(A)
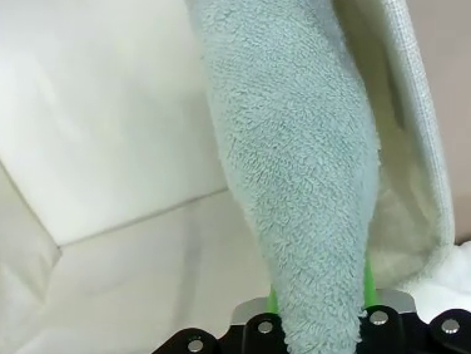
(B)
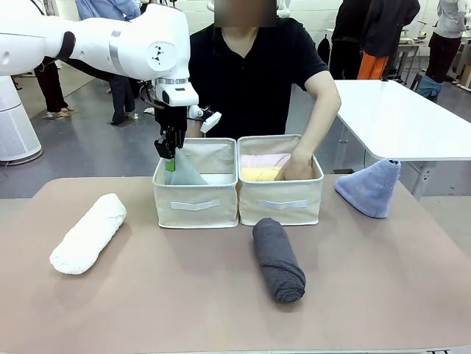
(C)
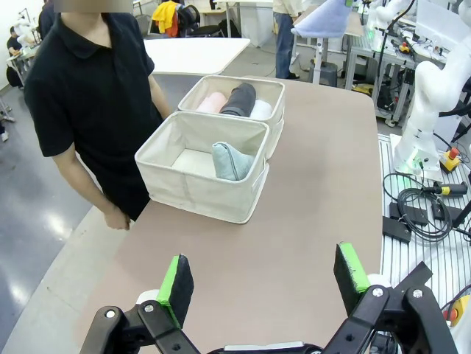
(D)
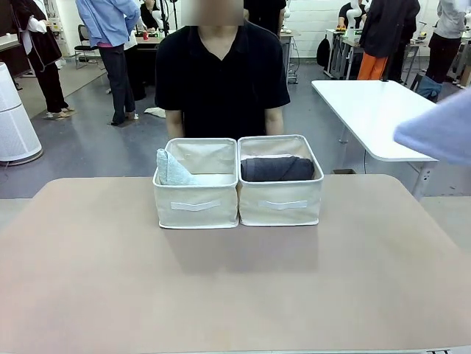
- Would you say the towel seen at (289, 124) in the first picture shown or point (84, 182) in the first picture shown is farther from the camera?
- Point (84, 182) in the first picture shown lies farther out.
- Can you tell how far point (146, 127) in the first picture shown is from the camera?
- Its depth is about 0.287 metres.
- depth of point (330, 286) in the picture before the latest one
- Maybe 0.533 metres.
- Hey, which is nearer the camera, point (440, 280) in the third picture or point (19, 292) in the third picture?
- Point (440, 280) in the third picture is the nearer one.
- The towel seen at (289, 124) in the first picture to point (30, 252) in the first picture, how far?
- Around 0.234 metres, point to point.
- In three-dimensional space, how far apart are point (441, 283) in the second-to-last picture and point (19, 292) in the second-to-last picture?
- 2.096 metres or so.
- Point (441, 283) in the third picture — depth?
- Maybe 0.623 metres.
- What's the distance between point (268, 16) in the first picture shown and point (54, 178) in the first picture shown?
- Somewhere around 0.217 metres.
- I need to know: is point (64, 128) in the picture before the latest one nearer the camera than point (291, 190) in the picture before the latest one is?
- yes
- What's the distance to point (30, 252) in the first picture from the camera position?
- It's about 0.284 metres away.
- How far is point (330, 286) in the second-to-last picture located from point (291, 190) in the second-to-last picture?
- Looks like 0.290 metres.
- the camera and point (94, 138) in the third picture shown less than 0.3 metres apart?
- no
